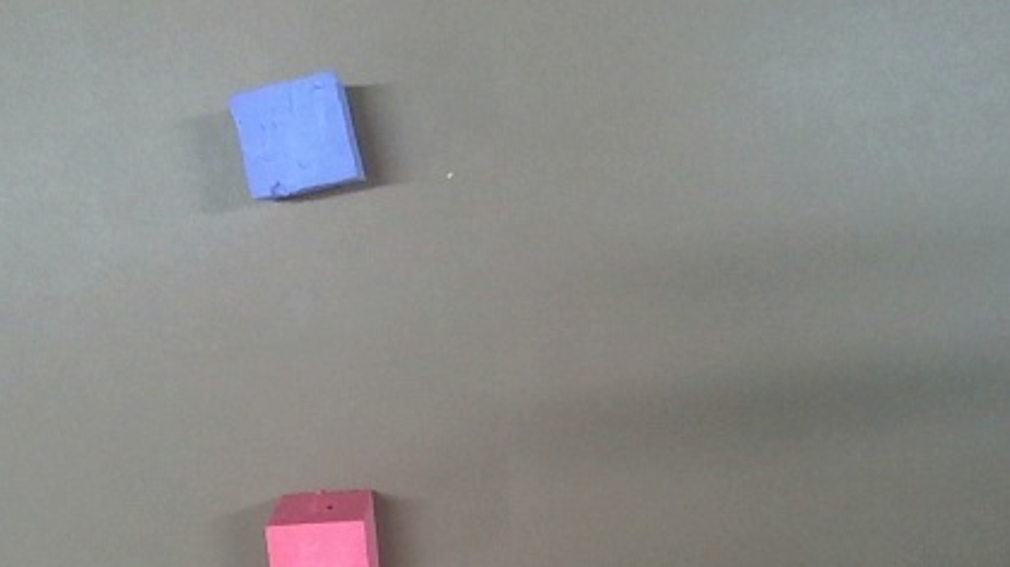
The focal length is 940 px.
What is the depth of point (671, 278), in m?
0.58
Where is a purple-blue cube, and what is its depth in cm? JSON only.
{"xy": [295, 141], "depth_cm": 51.7}
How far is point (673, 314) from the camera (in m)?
0.58
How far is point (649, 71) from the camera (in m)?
0.56
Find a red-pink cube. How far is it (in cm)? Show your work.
Position in the image: (324, 556)
Edges: (269, 558), (380, 550)
Apparent size = sqrt((380 - 269)**2 + (558 - 550)**2) = 111 px
Physical size ~ 6.7 cm
Depth = focal length * physical size / apparent size = 940 * 6.7 / 111 = 56.7 cm
